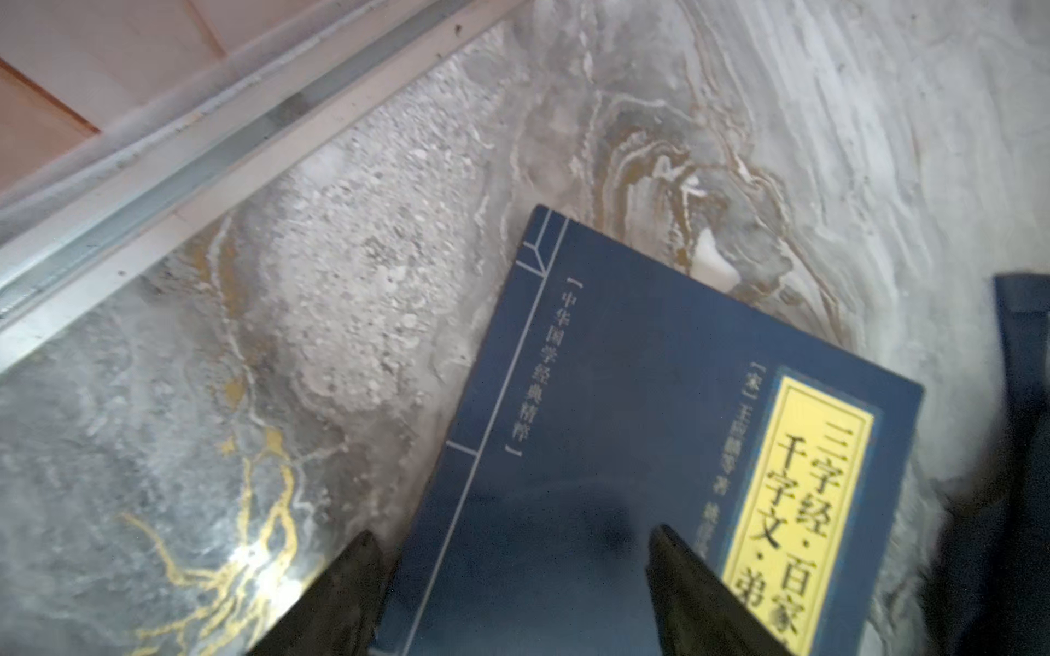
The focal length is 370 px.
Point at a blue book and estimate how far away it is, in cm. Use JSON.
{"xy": [651, 406], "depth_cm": 10.4}
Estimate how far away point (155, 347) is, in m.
0.090
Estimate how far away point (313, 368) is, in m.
0.097
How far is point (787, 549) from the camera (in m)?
0.105
